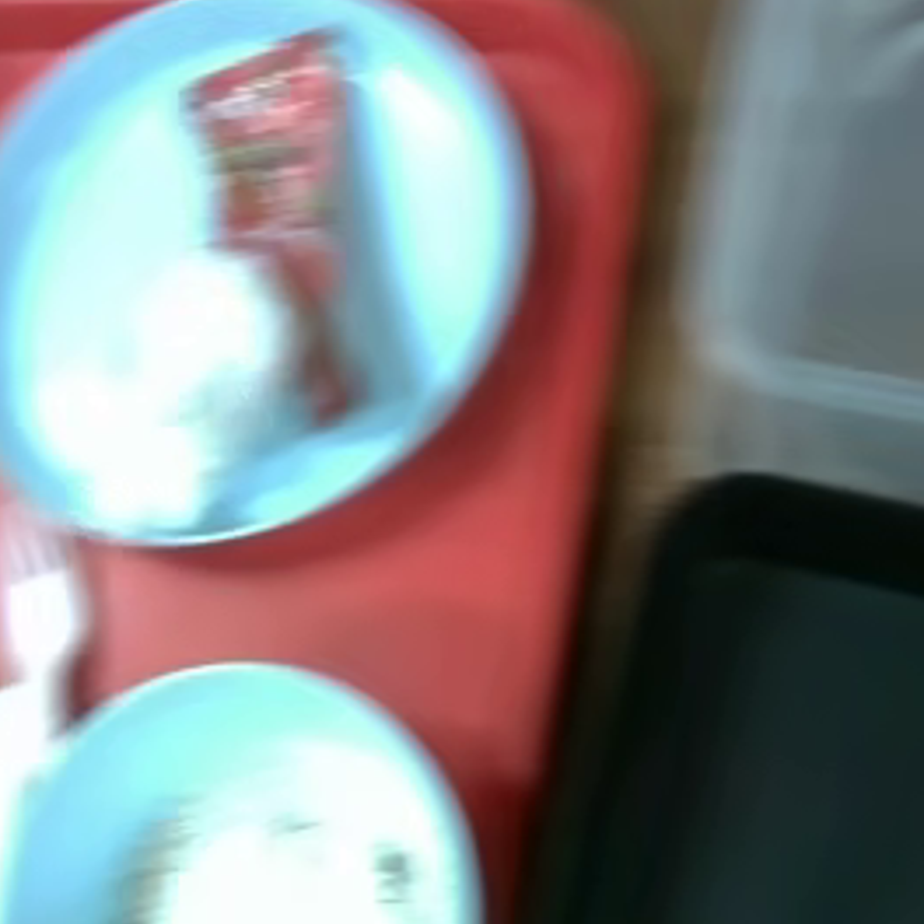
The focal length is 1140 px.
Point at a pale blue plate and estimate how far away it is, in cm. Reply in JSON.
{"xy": [82, 208], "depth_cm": 37.2}
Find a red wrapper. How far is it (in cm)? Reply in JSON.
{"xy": [260, 103], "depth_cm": 35.7}
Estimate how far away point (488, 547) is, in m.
0.319
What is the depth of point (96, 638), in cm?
33.9
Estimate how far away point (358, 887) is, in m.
0.293
